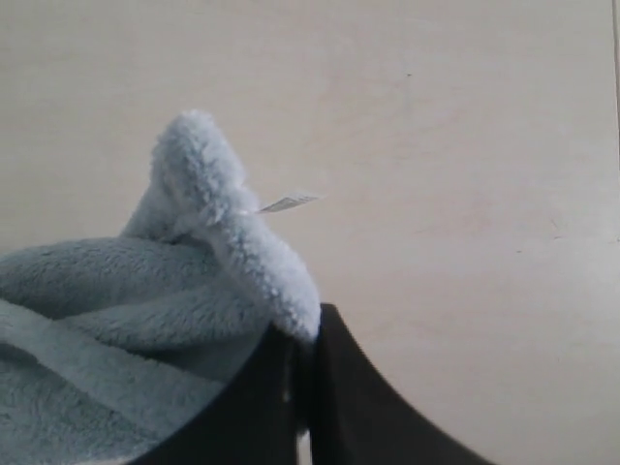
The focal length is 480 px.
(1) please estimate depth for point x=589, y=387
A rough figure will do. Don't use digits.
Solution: three hundred sixty-five millimetres
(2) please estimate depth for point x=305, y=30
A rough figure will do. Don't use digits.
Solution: three hundred twenty-nine millimetres
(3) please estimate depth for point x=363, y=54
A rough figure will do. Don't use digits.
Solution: three hundred thirty-nine millimetres
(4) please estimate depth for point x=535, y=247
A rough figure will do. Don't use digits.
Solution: three hundred sixty-three millimetres
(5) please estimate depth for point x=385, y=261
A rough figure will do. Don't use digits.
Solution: three hundred thirty-one millimetres
